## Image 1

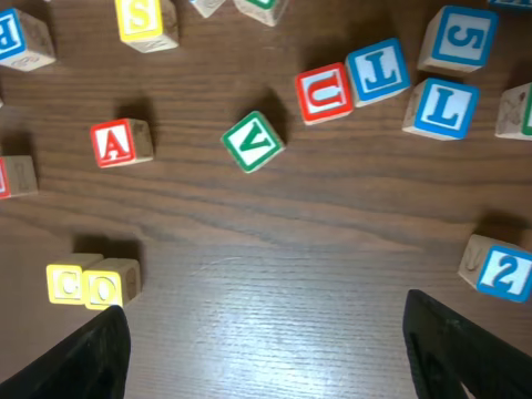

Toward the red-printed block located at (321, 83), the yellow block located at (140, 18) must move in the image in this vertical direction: down.
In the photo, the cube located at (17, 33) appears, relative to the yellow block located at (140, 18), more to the left.
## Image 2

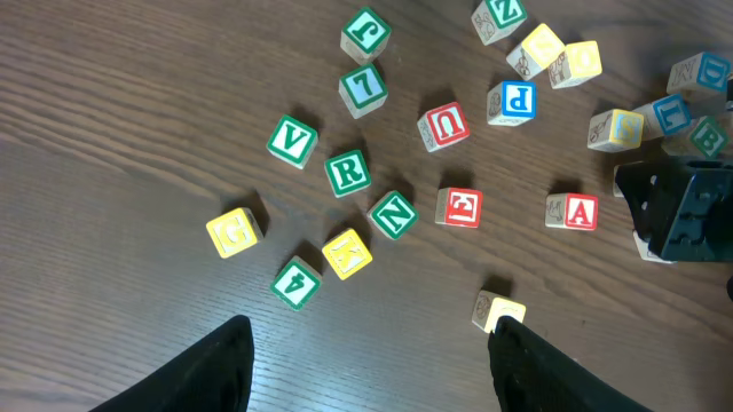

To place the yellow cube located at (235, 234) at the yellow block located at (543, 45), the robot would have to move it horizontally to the right in the image.
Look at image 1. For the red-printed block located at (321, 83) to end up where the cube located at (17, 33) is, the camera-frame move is 206 mm to the left, 44 mm up and 29 mm forward.
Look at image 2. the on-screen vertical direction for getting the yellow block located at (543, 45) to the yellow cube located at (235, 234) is down
